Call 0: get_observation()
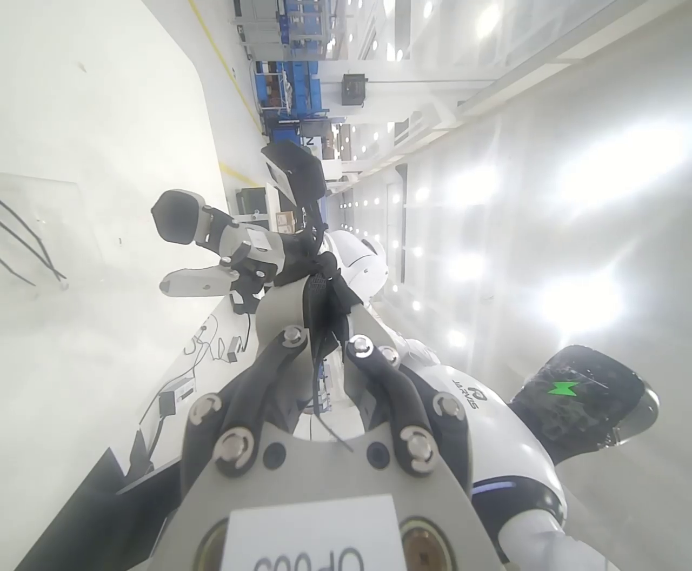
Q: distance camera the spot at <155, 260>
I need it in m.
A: 0.398 m
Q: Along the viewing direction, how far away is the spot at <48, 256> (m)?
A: 0.234 m
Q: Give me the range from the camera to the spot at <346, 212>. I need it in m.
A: 7.121 m
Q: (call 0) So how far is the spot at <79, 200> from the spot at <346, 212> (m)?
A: 7.168 m
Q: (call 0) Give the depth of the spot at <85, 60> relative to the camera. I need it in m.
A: 0.299 m
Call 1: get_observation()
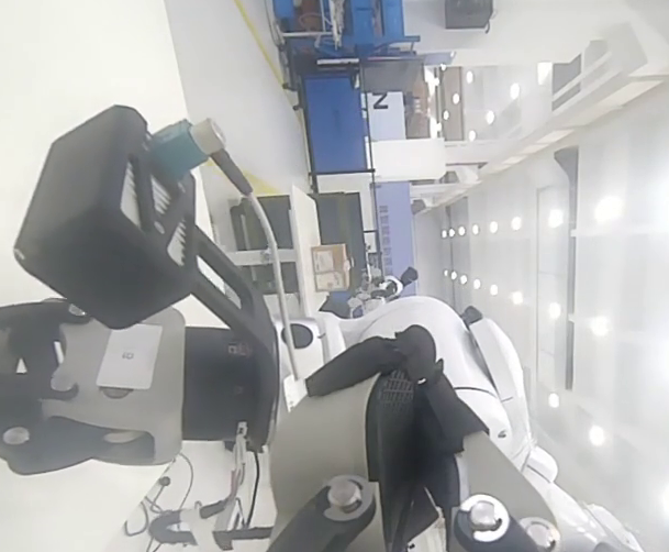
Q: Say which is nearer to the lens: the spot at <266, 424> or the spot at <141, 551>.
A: The spot at <266, 424>
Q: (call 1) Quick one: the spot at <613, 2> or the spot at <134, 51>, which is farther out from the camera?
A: The spot at <613, 2>
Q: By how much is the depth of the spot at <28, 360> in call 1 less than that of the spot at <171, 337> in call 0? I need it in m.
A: 0.193 m
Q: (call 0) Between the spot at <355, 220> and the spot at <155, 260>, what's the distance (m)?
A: 7.079 m
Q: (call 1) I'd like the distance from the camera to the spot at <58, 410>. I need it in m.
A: 0.214 m
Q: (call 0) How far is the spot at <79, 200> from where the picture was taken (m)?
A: 0.272 m
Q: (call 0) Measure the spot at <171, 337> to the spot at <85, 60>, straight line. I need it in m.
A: 0.392 m
